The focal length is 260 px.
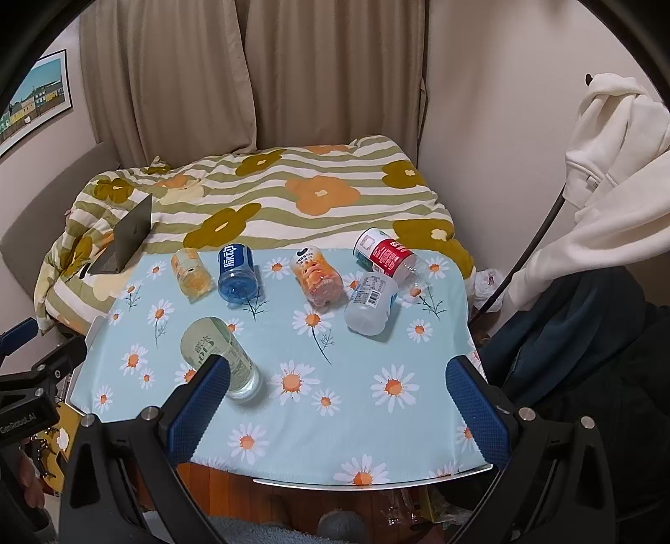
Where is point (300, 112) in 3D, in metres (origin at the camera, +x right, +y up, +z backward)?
(-0.209, 1.029, -1.270)

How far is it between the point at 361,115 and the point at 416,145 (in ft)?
1.278

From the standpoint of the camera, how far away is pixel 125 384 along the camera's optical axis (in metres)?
0.294

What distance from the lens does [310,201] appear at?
3.044 ft

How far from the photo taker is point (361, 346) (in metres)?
0.358

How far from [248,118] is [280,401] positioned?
1406 mm

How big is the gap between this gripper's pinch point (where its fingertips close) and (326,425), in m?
0.206

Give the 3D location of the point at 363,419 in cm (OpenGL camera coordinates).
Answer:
(3.4, -16.7, -28.8)

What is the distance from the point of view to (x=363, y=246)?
1.398ft

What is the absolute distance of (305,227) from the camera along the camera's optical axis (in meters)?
0.818

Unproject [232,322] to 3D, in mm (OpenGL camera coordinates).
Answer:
(-165, -58, -384)

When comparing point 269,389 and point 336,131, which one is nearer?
point 269,389

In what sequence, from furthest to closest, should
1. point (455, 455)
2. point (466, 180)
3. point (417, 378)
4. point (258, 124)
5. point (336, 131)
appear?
point (336, 131), point (258, 124), point (466, 180), point (417, 378), point (455, 455)

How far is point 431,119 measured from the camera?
111.6cm

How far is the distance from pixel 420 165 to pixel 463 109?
57.4 cm

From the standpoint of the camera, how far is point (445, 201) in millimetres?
1143

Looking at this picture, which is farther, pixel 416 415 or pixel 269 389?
pixel 269 389

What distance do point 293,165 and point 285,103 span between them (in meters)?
0.555

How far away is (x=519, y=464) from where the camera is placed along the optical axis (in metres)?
0.044

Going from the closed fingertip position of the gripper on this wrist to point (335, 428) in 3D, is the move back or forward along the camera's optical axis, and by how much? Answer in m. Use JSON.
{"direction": "forward", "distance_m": 0.151}

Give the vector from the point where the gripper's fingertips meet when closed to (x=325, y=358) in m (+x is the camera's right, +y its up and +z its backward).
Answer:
(-0.015, -0.065, -0.217)

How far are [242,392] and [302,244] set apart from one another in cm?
45.9

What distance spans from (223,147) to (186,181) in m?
0.393

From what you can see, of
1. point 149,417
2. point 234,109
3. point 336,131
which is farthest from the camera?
point 336,131

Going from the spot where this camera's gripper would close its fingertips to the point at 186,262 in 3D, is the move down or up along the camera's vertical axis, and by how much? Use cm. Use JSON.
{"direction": "up", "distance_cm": 7.7}

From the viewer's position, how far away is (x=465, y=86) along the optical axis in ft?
2.418

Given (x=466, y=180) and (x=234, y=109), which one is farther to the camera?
(x=234, y=109)
